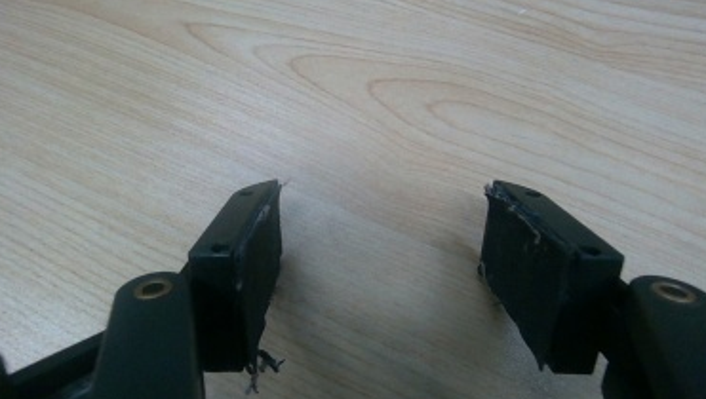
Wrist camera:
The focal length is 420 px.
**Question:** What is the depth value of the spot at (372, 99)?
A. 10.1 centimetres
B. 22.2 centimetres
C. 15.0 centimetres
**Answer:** C

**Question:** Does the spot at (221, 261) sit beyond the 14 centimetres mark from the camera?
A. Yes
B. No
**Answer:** B

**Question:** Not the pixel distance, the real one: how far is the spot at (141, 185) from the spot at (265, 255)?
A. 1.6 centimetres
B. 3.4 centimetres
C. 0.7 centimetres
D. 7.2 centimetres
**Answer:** D

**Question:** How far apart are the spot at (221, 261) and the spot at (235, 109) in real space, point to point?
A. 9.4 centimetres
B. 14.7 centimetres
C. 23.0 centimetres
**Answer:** A

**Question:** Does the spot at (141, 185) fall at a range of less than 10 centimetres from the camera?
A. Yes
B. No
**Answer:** B

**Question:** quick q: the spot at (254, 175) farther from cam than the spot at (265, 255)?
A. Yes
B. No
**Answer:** A

